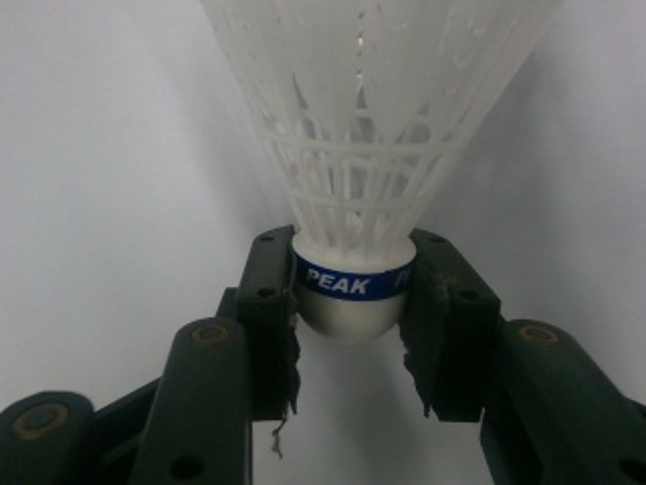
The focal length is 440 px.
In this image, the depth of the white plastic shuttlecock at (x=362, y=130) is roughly 5.9 cm.
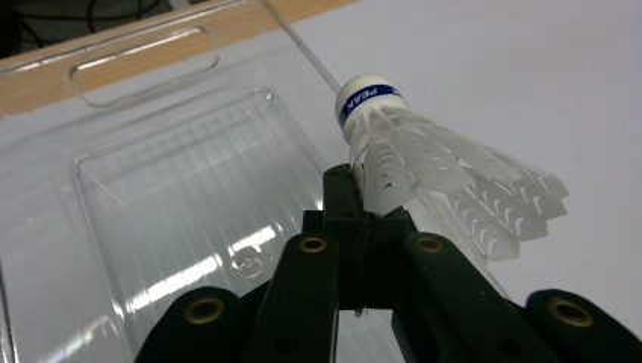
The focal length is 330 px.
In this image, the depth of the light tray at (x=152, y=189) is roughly 21.7 cm.
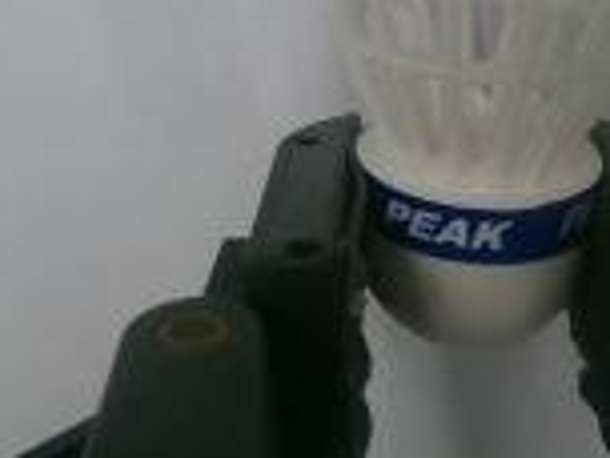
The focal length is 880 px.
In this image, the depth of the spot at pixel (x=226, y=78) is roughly 12.5 cm.
